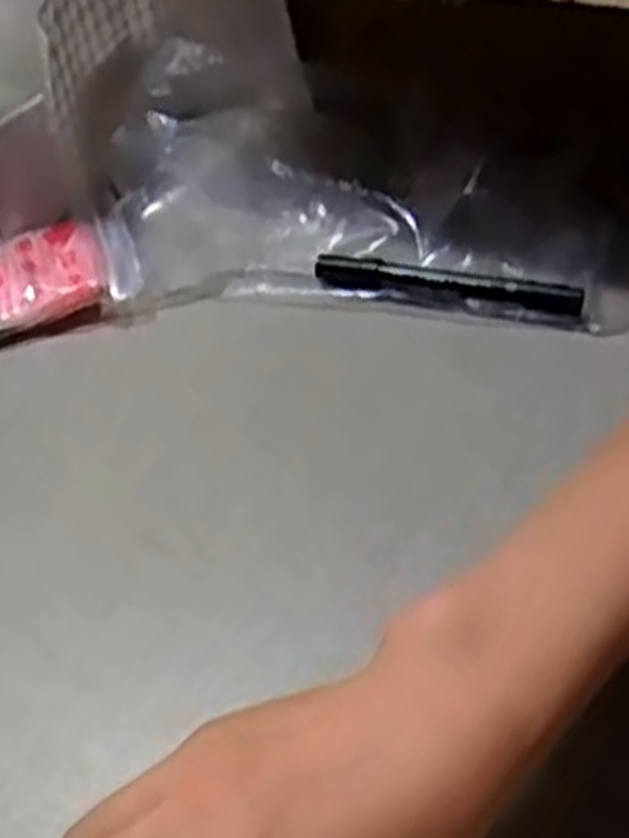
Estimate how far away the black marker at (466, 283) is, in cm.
55.2
